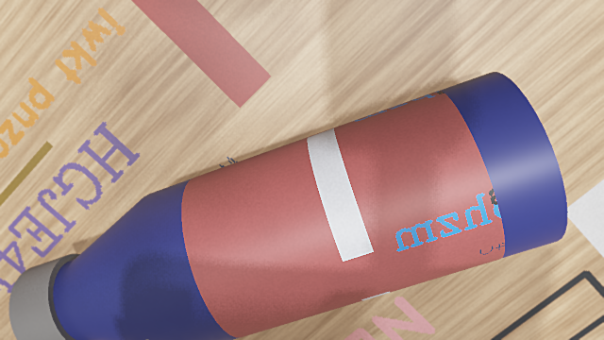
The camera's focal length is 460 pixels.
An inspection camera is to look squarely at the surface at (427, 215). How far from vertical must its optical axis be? ~6 deg
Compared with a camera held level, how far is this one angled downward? ~74 deg
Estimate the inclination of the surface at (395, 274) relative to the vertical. ~63 deg
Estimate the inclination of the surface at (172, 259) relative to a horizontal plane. ~26 deg
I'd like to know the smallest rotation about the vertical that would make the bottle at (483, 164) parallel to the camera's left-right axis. ~20 deg
